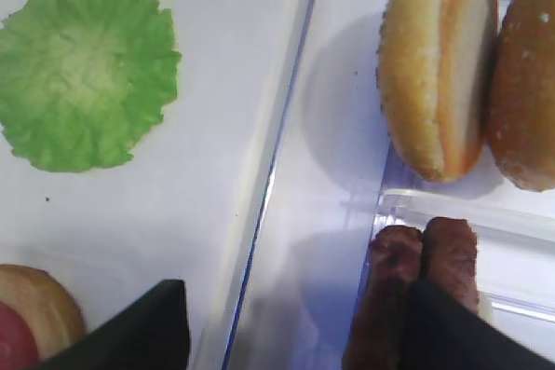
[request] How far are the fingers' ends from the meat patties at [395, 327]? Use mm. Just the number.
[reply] 27
